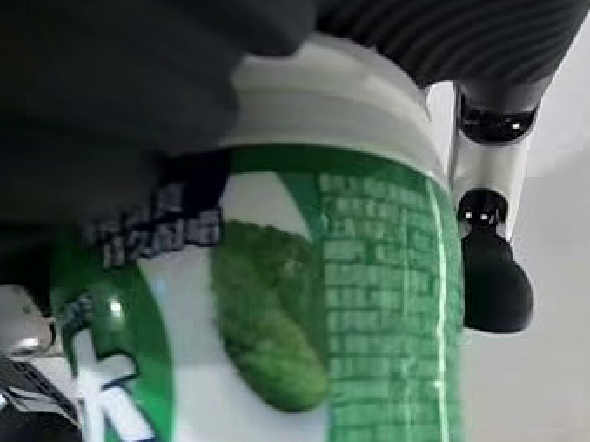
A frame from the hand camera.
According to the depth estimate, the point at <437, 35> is 3 inches from the camera.
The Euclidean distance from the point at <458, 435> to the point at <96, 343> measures 2 inches.
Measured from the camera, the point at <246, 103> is 3 inches away.
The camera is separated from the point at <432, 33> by 3 inches.
